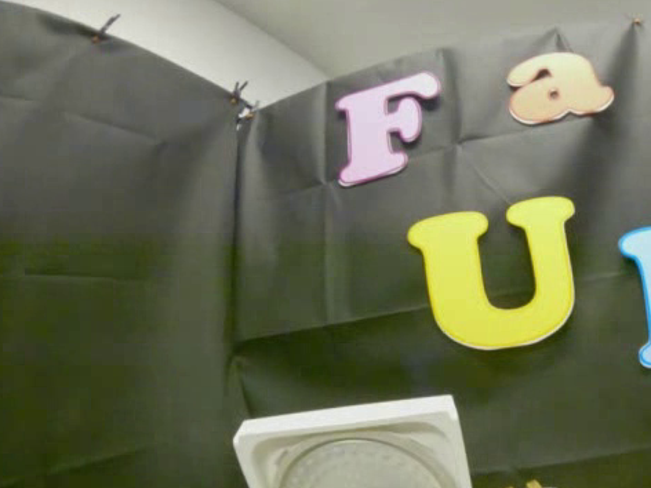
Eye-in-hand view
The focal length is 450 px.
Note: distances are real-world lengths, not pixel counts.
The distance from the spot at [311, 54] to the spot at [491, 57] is 77 inches.
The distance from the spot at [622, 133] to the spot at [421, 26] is 80 inches.
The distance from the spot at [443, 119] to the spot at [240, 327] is 32 inches.
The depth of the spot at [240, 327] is 47 inches.
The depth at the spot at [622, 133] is 32 inches.
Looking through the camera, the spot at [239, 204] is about 52 inches away.
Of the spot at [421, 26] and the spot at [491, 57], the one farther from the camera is the spot at [421, 26].
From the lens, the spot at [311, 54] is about 108 inches away.
